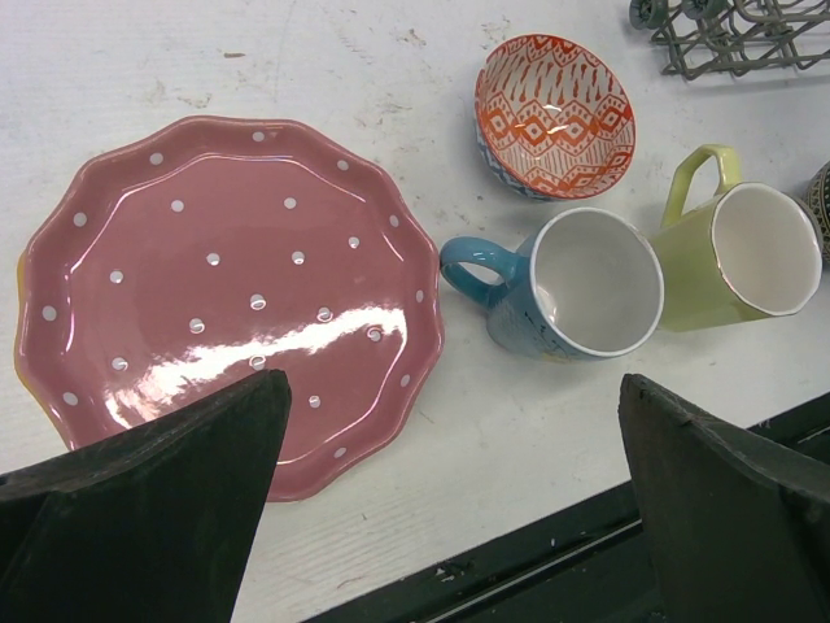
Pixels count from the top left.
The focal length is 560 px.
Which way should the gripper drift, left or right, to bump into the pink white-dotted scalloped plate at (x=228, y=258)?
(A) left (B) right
(A)
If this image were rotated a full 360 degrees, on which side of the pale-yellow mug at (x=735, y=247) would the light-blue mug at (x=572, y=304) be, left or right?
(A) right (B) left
(B)
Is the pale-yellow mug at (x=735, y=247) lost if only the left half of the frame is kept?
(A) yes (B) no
(A)
